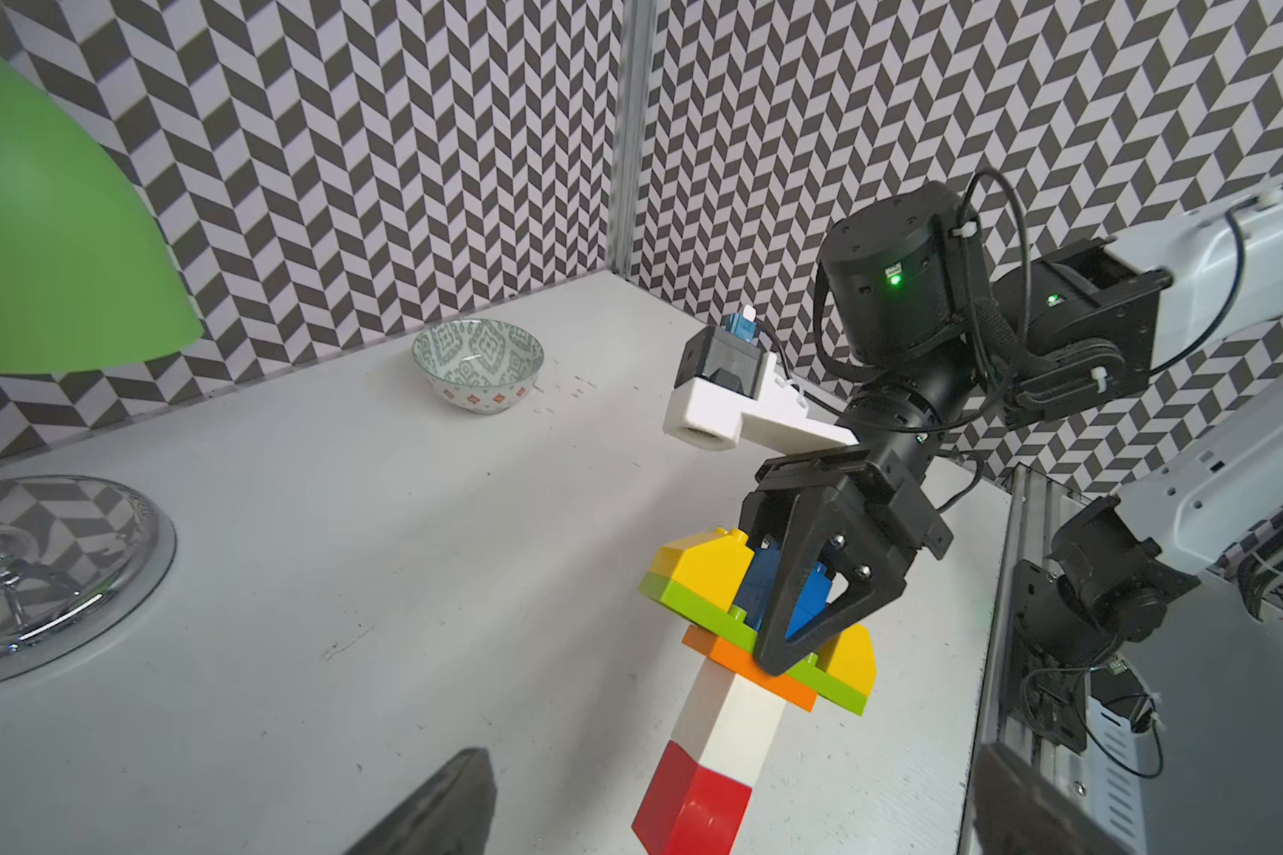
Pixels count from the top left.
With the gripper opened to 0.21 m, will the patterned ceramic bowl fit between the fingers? Yes.
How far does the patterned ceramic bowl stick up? It stands 0.054 m high.
